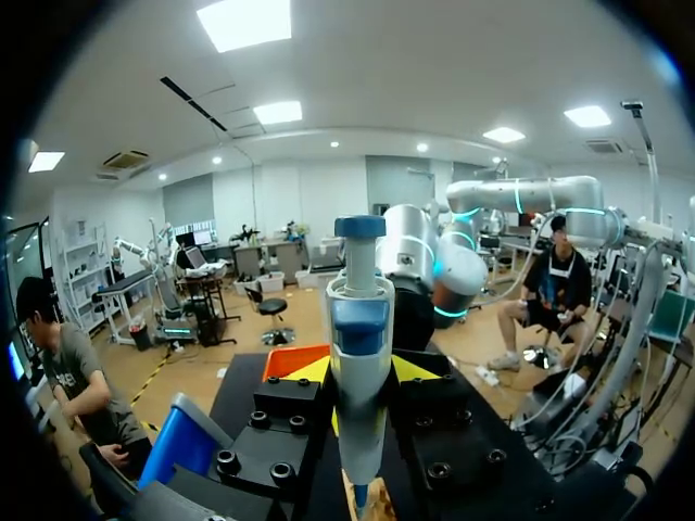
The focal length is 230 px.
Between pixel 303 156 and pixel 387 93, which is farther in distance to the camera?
pixel 303 156

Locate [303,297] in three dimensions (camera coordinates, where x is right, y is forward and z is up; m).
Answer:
(-0.802, 3.299, -0.393)

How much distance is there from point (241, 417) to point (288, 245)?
3.494 metres

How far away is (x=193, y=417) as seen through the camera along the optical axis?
0.550 feet

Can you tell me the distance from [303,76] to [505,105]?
8.284 feet

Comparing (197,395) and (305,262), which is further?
(305,262)

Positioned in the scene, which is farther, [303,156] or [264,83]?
[303,156]

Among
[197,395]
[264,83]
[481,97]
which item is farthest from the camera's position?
[481,97]

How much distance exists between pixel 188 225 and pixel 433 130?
229.63 inches

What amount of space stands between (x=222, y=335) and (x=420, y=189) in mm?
5308

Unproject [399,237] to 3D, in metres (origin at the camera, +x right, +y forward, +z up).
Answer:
(0.062, 0.344, 0.052)

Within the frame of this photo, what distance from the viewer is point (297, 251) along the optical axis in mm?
3762

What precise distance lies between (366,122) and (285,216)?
8.836 ft

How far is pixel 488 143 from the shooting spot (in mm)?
3719

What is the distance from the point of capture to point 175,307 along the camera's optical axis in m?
2.058

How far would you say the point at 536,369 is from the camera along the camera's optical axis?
52.65 inches

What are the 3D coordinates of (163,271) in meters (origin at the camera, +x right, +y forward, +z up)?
(-2.286, 1.989, -0.008)

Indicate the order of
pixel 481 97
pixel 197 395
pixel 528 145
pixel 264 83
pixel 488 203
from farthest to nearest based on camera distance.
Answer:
pixel 528 145
pixel 481 97
pixel 264 83
pixel 197 395
pixel 488 203

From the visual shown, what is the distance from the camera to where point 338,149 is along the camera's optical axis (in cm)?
424.8

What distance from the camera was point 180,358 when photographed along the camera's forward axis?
1.689 meters

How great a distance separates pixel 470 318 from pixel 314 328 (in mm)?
1766

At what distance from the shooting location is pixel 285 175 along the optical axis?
4587mm

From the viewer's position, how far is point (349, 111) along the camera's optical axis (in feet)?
8.744
